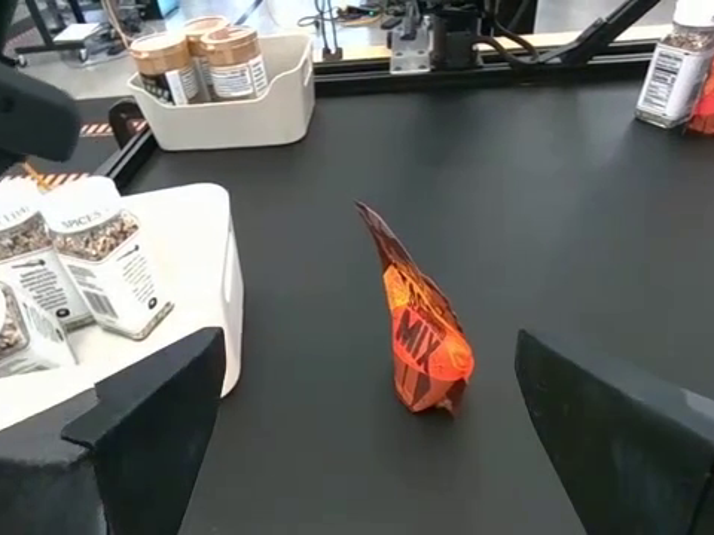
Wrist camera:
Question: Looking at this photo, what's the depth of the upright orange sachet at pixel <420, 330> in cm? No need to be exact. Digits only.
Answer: 26

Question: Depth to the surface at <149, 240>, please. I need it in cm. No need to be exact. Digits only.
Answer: 33

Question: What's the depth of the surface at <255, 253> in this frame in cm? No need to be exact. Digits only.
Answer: 40

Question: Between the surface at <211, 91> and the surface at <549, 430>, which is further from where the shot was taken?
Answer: surface at <211, 91>

